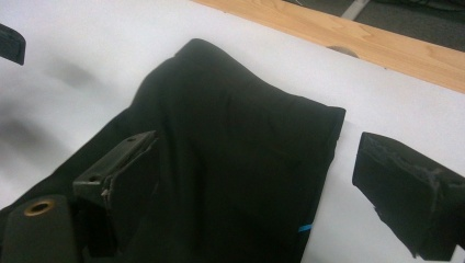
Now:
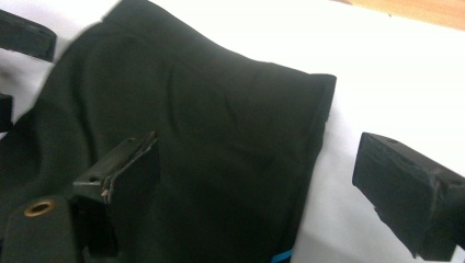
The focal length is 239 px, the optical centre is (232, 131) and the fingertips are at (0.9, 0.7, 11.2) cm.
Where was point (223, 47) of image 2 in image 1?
[267, 83]
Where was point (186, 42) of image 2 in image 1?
[241, 78]
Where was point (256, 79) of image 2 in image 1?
[289, 106]
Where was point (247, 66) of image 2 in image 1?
[284, 97]
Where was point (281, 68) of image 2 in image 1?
[307, 100]
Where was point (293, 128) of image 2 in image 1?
[315, 142]
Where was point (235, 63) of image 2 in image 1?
[275, 94]
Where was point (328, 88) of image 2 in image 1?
[340, 117]
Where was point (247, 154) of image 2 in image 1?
[282, 160]
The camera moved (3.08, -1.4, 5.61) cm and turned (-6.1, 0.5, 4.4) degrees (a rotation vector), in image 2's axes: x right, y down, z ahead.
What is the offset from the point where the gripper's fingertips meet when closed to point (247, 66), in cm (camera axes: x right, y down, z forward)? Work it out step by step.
Same point in image 1: (284, 97)
Lens distortion: small
Corrected for the turn = (284, 97) rotated by (6.1, -0.5, -4.4) degrees = (279, 67)
Disparity in x = 279 - 247 = 32 px
Pixels from centre = 279 - 232 = 47 px
Depth = (focal length · move right - pixels from centre · move ahead) / disparity = (239 · 3.08 - 47 · 5.61) / 32 = (736.12 - 263.67) / 32 = 472.45 / 32 = 14.8 cm
Right of the camera = (x - centre x) · depth / focal length = (247 - 232) · 14.8 / 239 = 0.9 cm
Down from the camera = (y - centre y) · depth / focal length = (66 - 131) · 14.8 / 239 = -4.0 cm
Offset = (right, down, depth) - fingertips = (0.9, -4.0, 14.8) - (0.9, 0.7, 11.2) = (0.0, -4.7, 3.6) cm
Between the fingers? no
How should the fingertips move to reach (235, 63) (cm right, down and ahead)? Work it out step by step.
Same point in image 1: (275, 94)
Lens distortion: small
Corrected for the turn = (275, 94) rotated by (6.1, -0.5, -4.4) degrees = (270, 64)
Disparity in x = 270 - 235 = 35 px
Pixels from centre = 270 - 232 = 38 px
Depth = (focal length · move right - pixels from centre · move ahead) / disparity = (239 · 3.08 - 38 · 5.61) / 35 = (736.12 - 213.18) / 35 = 522.94 / 35 = 14.9 cm
Right of the camera = (x - centre x) · depth / focal length = (235 - 232) · 14.9 / 239 = 0.2 cm
Down from the camera = (y - centre y) · depth / focal length = (63 - 131) · 14.9 / 239 = -4.2 cm
Offset = (right, down, depth) - fingertips = (0.2, -4.2, 14.9) - (0.9, 0.7, 11.2) = (-0.7, -4.9, 3.7) cm
Between the fingers? no
